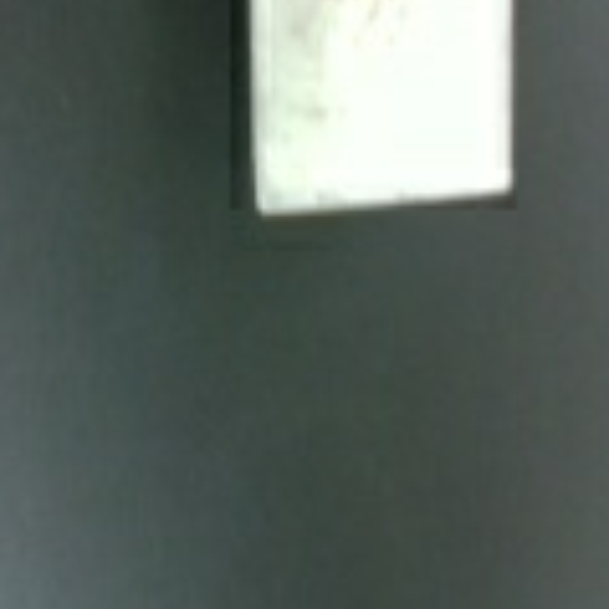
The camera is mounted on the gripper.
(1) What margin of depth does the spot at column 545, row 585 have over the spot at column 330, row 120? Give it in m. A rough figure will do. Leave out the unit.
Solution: 0.04
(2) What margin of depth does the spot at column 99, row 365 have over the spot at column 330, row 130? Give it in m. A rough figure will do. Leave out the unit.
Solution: 0.03
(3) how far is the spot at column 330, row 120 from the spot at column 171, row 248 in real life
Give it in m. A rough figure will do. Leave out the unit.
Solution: 0.04
